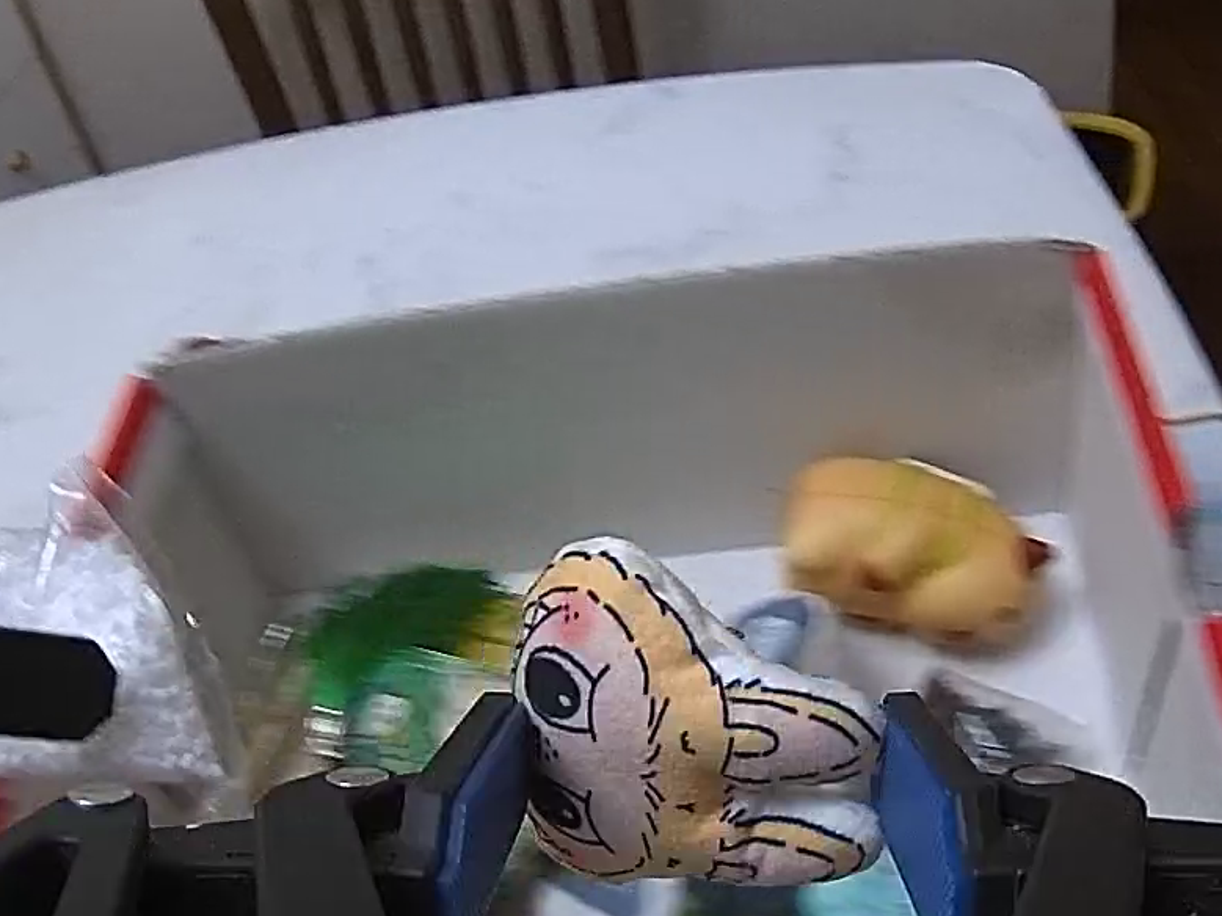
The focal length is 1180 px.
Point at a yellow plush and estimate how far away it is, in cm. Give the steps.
Position in the image: (907, 545)
Opposite edges: (786, 509), (1037, 586)
Size in the image = √((1037 - 786)² + (586 - 509)²) = 263 px
True size ≈ 7.5 cm
Distance from the camera = focal length · true size / size in the image = 1180 · 7.5 / 263 = 33.7 cm
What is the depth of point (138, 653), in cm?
19.1
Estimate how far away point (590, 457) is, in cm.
35.2
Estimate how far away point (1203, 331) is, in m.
1.499
